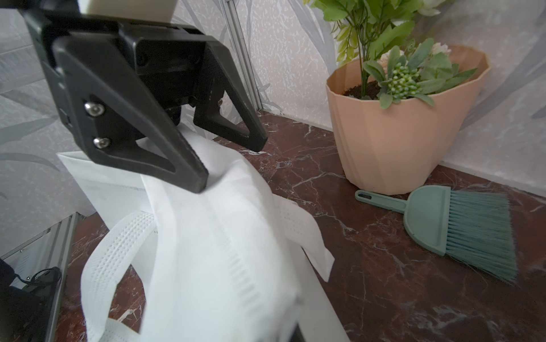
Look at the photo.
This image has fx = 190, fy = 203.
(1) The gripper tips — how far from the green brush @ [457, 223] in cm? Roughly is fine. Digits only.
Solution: 33
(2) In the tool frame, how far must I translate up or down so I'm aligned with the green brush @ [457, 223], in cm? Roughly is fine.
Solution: 10 down
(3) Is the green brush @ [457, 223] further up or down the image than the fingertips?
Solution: up
